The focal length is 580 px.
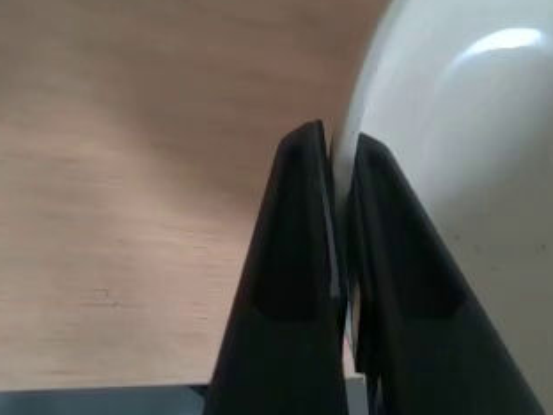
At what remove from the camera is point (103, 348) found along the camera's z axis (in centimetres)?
13.8

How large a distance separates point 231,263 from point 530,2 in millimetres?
102

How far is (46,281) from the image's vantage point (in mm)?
132

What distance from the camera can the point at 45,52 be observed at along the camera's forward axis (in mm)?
131

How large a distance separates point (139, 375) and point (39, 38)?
0.083m

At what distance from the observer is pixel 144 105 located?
0.143 metres

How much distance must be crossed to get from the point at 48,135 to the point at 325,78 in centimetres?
8.1

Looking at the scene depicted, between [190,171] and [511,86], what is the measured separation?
89 millimetres

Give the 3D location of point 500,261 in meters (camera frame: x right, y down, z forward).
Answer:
(0.062, 0.015, 0.158)

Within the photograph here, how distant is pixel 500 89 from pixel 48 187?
0.117 metres

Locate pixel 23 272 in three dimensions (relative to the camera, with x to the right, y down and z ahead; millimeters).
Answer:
(-56, 14, 129)

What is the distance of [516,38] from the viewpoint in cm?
14.7

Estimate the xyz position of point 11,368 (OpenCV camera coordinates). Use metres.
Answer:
(-0.058, 0.035, 0.128)

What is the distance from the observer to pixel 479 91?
151mm

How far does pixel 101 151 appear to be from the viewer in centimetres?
13.8

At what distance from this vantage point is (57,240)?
0.133m

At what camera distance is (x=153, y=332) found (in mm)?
145
